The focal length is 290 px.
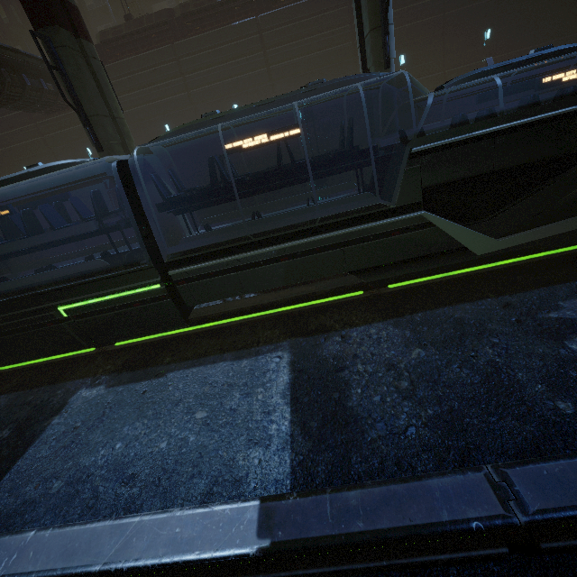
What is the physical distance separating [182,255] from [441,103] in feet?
75.7

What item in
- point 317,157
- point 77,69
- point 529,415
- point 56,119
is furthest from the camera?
point 56,119

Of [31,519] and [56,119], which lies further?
[56,119]

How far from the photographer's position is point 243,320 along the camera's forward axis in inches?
392

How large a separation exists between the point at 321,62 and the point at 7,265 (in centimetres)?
2230

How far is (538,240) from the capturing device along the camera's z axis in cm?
792

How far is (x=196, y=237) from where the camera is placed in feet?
25.2

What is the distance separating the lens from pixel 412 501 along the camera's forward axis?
3721 mm

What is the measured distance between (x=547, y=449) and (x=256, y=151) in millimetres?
23359

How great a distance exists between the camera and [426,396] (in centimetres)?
587

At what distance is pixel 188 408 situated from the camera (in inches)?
282

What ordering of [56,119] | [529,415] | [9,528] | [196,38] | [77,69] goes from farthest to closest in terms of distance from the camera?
[56,119] > [196,38] > [77,69] > [9,528] > [529,415]

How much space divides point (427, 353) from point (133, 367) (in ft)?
28.9

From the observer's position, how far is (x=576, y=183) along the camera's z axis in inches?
269

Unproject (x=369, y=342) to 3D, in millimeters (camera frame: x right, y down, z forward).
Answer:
(2164, 1439, 7738)

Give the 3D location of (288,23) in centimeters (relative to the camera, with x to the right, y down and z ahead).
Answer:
(-3, -1773, 1933)

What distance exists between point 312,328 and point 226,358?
108 inches

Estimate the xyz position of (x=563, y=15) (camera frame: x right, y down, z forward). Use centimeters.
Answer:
(1824, -1806, 1911)

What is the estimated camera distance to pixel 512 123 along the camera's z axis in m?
6.26

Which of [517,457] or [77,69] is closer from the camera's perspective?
[517,457]

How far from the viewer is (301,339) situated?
8.56 m

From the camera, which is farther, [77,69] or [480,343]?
[77,69]

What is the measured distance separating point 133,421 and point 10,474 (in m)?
2.81
